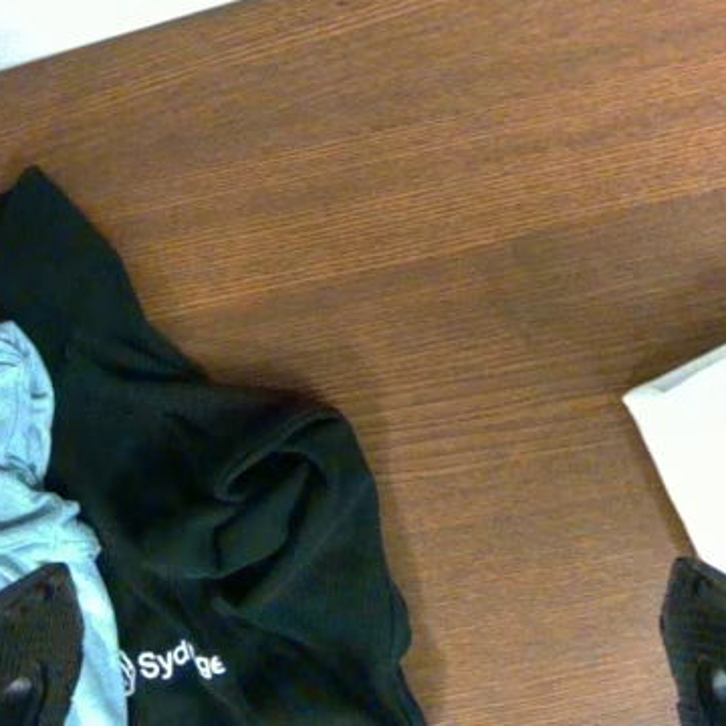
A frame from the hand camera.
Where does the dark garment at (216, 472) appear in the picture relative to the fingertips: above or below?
Above.
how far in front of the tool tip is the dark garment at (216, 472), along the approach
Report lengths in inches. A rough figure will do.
Approx. 7in.
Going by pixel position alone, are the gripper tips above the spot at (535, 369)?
No.
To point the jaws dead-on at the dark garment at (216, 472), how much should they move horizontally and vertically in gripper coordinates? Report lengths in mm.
71mm to the left, then 100mm down.
